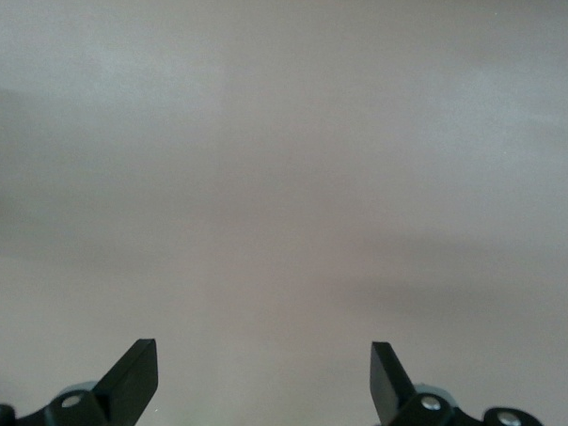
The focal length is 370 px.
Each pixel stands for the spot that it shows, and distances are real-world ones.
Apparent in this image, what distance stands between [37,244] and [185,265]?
0.233m

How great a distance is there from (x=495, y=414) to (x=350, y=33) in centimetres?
51.4

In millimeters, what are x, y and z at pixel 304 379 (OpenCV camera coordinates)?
(34, 279, 604)

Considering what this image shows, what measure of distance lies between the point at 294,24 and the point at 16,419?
0.522m

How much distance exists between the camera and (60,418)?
99 millimetres

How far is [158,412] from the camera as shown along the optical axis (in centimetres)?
62.1

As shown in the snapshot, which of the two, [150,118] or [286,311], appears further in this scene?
[286,311]

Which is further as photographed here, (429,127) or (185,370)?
(185,370)

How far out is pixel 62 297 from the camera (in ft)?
1.917

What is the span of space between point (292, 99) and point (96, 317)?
0.464m

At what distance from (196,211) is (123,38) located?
0.860 ft

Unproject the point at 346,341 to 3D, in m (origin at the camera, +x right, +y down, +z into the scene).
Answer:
(0.103, 0.211, 0.591)

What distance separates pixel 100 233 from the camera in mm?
565

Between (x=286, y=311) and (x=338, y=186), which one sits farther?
(x=286, y=311)

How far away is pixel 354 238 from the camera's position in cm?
56.0

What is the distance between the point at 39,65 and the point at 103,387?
56.5 cm

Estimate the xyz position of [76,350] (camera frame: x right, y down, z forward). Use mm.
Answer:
(-343, 227, 601)

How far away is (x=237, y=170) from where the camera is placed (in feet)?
1.785

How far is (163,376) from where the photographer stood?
608mm

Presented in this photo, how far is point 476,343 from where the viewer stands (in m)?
0.588

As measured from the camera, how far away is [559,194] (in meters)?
0.542
